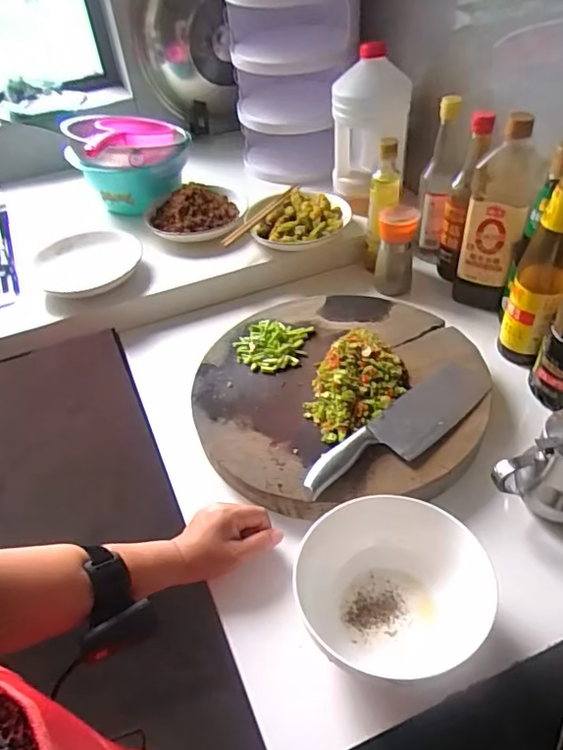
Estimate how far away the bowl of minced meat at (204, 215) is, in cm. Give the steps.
Edge pixels: (150, 209), (241, 221)
Real size ≈ 16.1 cm
Size in pixels = sqrt((241 - 150)^2 + (221 - 209)^2) = 92 px
Focal length ≈ 550 px
Distance from the camera = focal length * real size / size in pixels = 550 * 16.1 / 92 = 96.2 cm
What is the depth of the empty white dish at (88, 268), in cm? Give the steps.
Edge pixels: (34, 275), (142, 254)
Real size ≈ 17.9 cm
Size in pixels = sqrt((142 - 34)^2 + (275 - 254)^2) = 110 px
Distance from the camera = focal length * real size / size in pixels = 550 * 17.9 / 110 = 89.5 cm
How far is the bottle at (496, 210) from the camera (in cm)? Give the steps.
Edge pixels: (529, 112), (464, 304)
Real size ≈ 29.2 cm
Size in pixels = sqrt((529 - 464)^2 + (304 - 112)^2) = 203 px
Distance from the camera = focal length * real size / size in pixels = 550 * 29.2 / 203 = 79.1 cm
